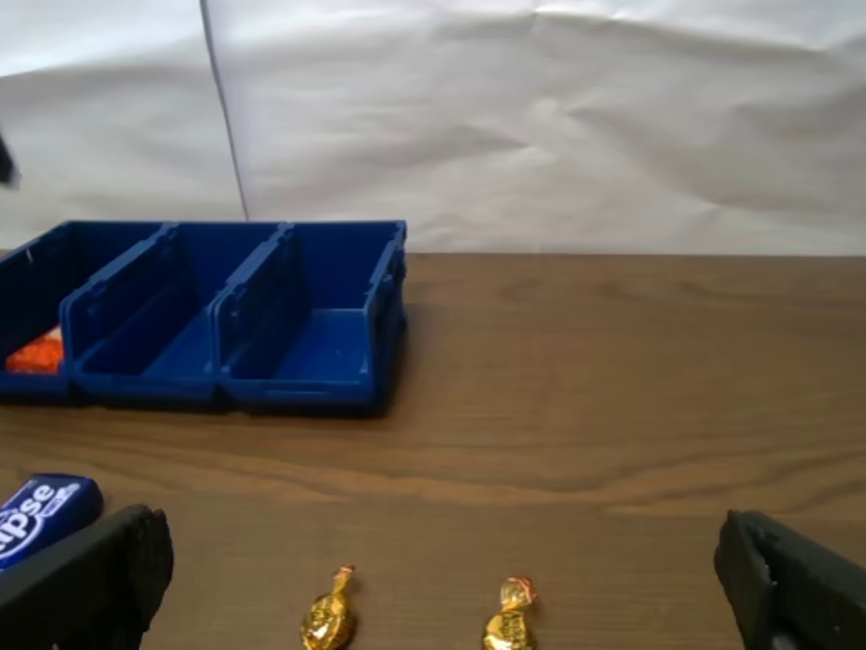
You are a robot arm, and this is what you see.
To get the blue mint pack at (53, 506) out of the picture by the shortest sideways route, do I slide it left or right?
Left
From the camera's view, which side of the blue mint pack at (53, 506) faces away from the gold candy at (327, 625), left or right, so a sideways reach there won't hit the gold candy at (327, 625)?
Left
Relative to the gold candy at (327, 625), is a leftward gripper move in the camera view a move away from or toward it?
Toward
